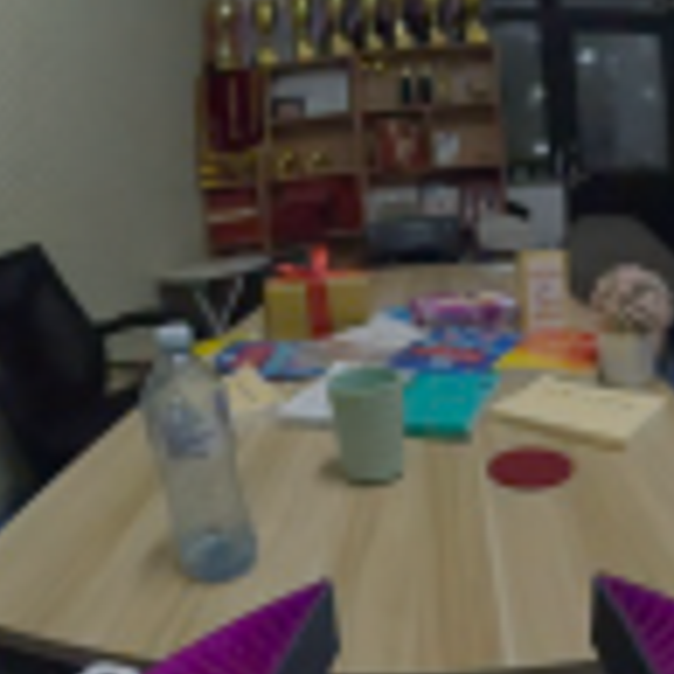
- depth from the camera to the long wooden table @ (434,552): 49.4cm
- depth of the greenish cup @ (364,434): 61.3cm
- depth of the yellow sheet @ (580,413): 70.3cm
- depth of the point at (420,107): 347.4cm
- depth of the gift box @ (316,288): 118.7cm
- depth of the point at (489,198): 354.9cm
